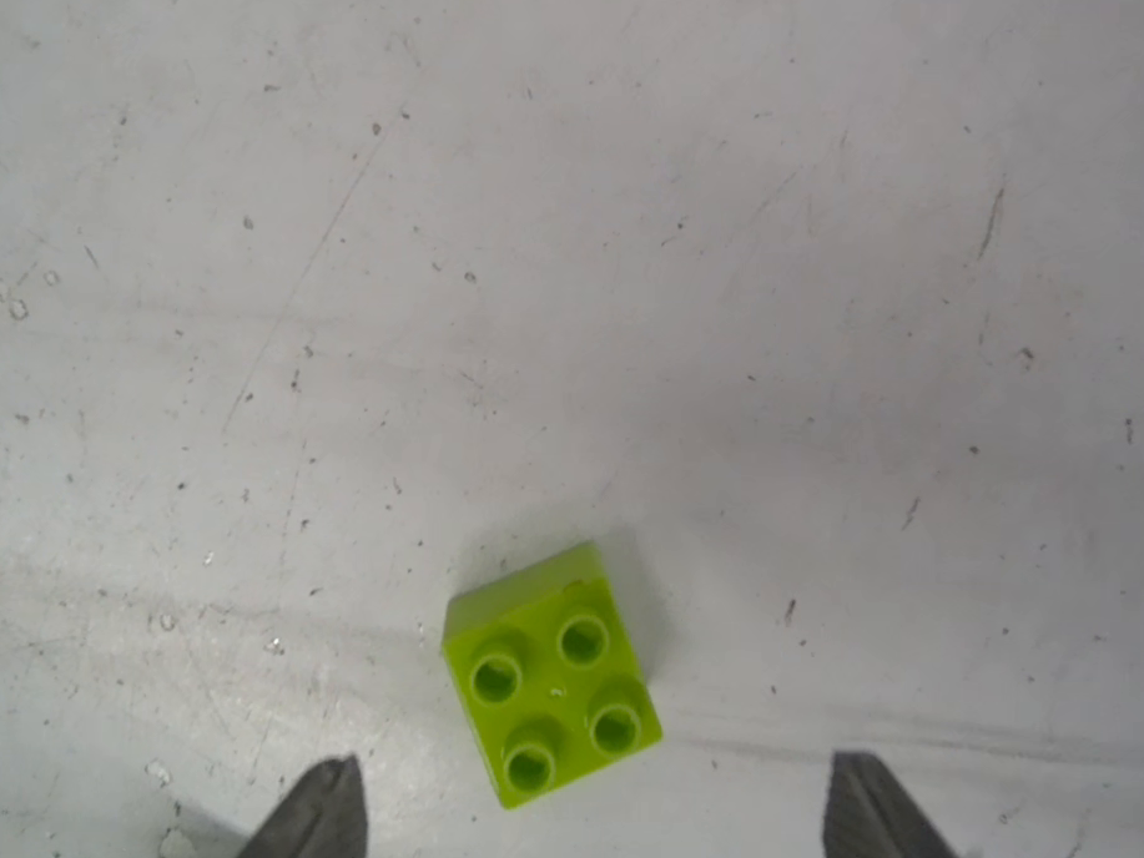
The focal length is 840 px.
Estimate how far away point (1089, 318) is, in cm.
17.9
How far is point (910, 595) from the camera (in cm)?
17.6
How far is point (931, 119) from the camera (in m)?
0.173
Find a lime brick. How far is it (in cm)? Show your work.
Pixel: (550, 684)
Edges: (464, 709), (630, 643)
Size in pixels = √((630 - 464)² + (709 - 643)²) = 179 px
True size ≈ 3.1 cm
Distance from the camera = focal length × true size / size in pixels = 840 × 3.1 / 179 = 14.5 cm
